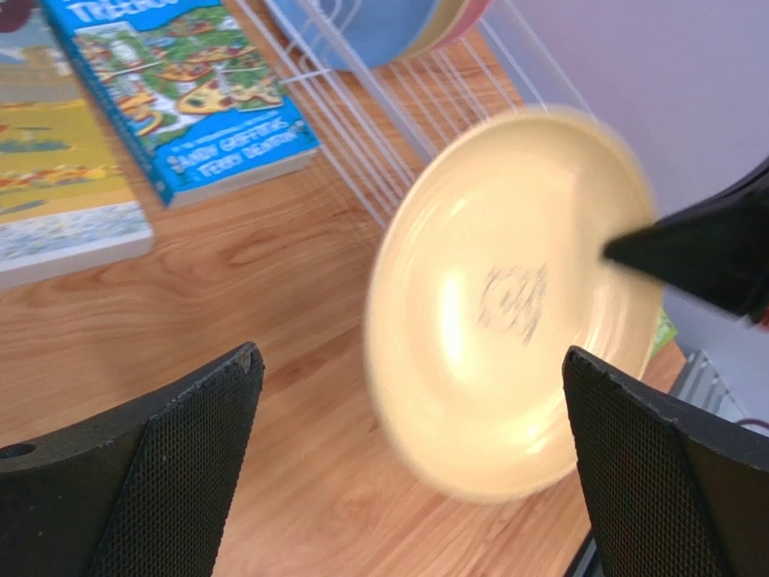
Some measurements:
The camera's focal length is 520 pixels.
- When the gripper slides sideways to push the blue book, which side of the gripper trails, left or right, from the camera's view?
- right
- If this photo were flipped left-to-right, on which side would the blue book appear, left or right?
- right
